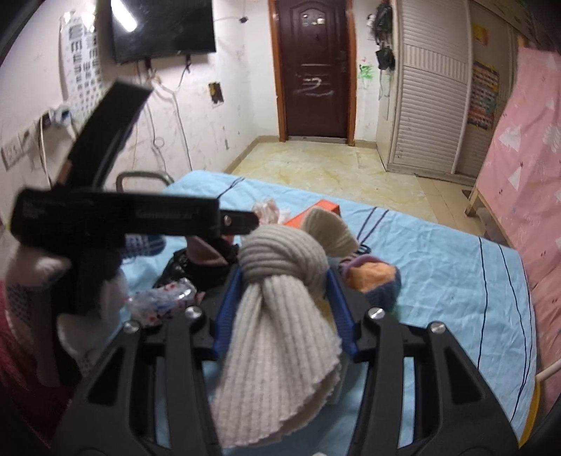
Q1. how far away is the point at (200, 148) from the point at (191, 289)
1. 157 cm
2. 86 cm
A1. 1

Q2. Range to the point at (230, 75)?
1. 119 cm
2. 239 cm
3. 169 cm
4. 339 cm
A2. 3

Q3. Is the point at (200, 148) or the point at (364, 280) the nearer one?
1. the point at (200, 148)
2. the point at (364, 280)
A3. 2

